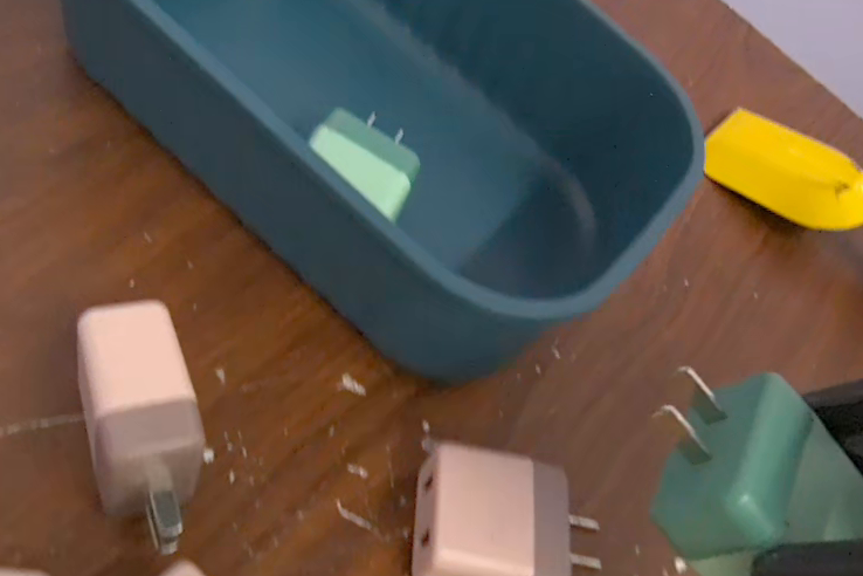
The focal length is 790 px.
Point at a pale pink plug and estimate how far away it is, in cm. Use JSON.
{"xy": [491, 549], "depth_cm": 24.0}
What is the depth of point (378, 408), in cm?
28.0
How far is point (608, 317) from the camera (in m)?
0.338
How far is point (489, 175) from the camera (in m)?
0.350
